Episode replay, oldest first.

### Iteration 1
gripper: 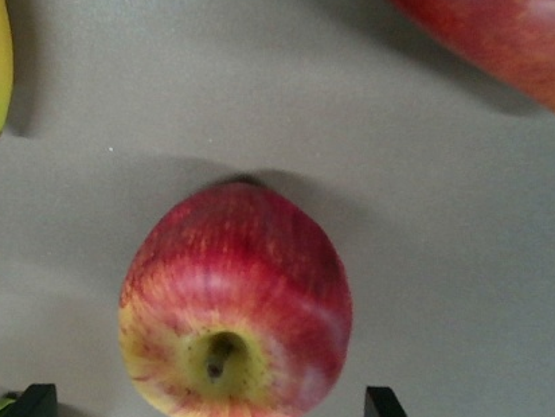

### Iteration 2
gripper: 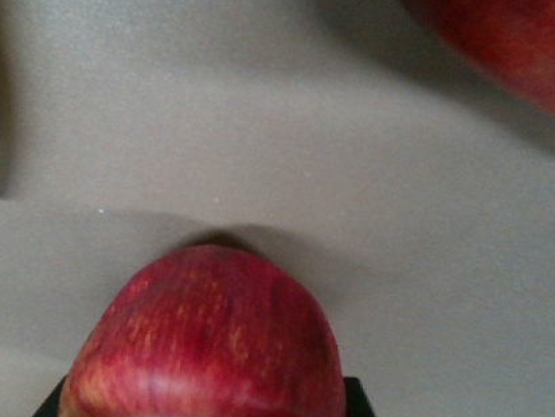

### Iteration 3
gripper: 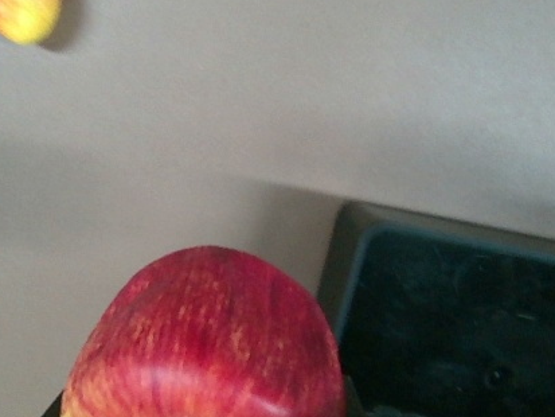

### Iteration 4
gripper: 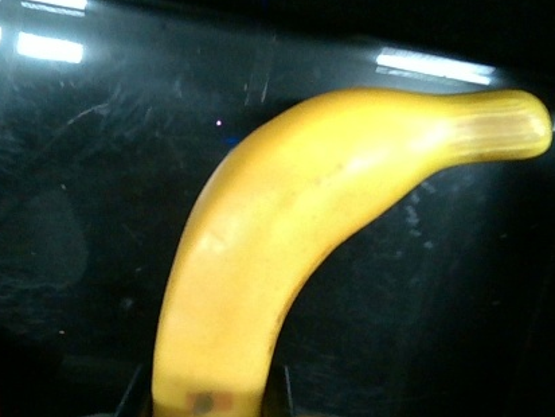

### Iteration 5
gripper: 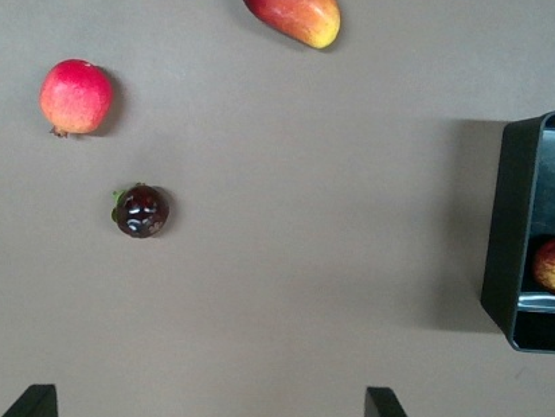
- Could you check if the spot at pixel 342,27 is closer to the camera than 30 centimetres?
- no
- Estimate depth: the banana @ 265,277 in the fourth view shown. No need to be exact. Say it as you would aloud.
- thirteen centimetres
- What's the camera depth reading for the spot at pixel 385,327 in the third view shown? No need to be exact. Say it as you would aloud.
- forty centimetres
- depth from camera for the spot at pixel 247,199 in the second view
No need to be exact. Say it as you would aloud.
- fifteen centimetres
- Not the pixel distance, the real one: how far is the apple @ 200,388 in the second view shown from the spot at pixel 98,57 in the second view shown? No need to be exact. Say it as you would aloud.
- nine centimetres
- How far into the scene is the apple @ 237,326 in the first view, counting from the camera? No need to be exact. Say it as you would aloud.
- fourteen centimetres
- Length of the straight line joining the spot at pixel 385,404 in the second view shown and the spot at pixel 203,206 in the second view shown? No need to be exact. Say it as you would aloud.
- nine centimetres
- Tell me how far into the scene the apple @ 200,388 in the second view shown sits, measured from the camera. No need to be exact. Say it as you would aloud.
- eleven centimetres
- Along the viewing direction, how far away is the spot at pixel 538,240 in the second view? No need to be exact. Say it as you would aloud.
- fifteen centimetres
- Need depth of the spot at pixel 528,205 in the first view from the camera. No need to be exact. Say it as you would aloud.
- nineteen centimetres
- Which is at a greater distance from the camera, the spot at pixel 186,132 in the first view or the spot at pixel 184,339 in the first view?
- the spot at pixel 186,132 in the first view
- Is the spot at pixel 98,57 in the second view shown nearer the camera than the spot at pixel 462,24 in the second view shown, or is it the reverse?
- the spot at pixel 462,24 in the second view shown
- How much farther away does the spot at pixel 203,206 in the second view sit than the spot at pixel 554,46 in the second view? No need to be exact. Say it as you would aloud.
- seven centimetres
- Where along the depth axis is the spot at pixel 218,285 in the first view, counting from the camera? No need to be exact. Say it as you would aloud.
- thirteen centimetres
